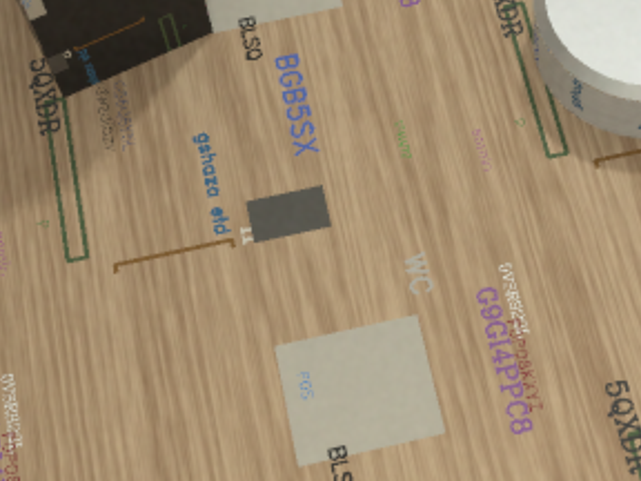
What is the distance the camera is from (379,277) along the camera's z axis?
639mm

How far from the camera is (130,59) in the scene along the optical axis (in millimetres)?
680

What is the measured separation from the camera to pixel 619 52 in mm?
630

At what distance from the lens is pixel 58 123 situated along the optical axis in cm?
67.8
